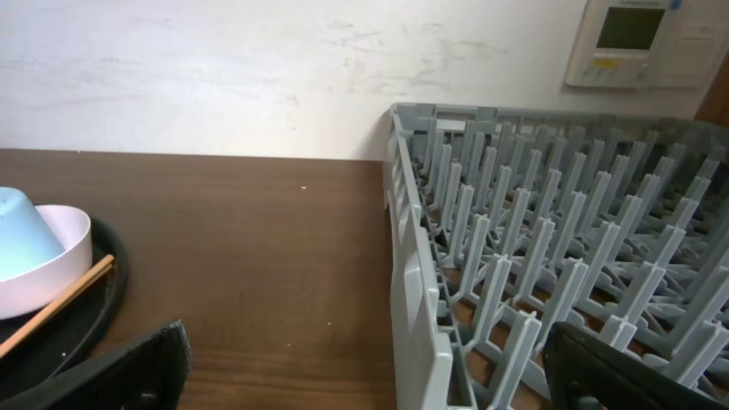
Tell me by how much pixel (410,125) is farther from the camera than pixel (328,285). [centimeters] Return JSON. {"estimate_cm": 19.9}
Which of pixel (62,180) and pixel (473,346) is the camera farther from? Return JSON. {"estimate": "pixel (62,180)"}
Length of the straight line joining pixel (410,125) and pixel (302,345) in centimeters? Return JSON. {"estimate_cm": 36.8}
Which is closer to the camera if you compare pixel (235,321) and pixel (358,122)? Return JSON. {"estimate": "pixel (235,321)"}
What's the distance from my viewpoint to pixel (302,345) in centimeters? Return JSON. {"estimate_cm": 29.6}
Pixel (473,346) is how far from pixel (235,321) in centimeters? Return JSON. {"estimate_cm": 19.8}
